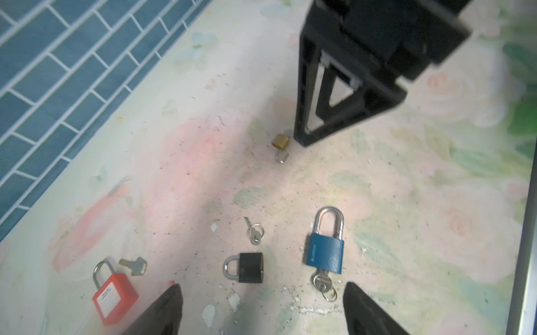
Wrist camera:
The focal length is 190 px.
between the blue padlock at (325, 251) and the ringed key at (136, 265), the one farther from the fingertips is the ringed key.
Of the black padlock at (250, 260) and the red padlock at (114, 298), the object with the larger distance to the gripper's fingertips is the red padlock.
